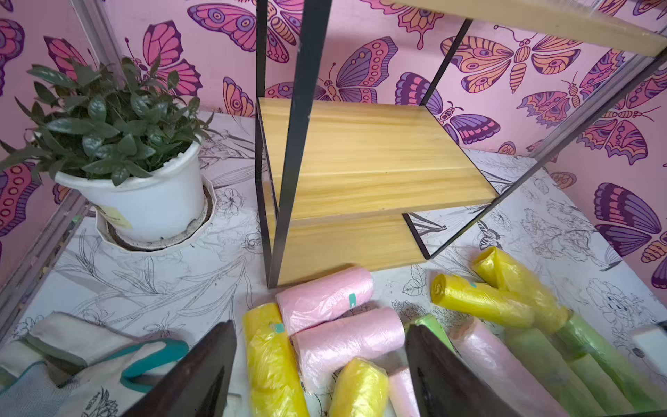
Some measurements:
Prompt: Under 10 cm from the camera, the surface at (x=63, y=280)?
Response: no

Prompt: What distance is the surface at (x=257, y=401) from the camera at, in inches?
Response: 9.3 in

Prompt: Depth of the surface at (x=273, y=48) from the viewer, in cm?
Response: 50.8 cm

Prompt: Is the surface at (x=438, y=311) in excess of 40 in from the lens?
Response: no

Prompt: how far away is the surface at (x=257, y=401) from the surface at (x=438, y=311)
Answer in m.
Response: 0.298 m

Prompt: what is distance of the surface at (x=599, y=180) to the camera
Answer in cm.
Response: 65.2 cm

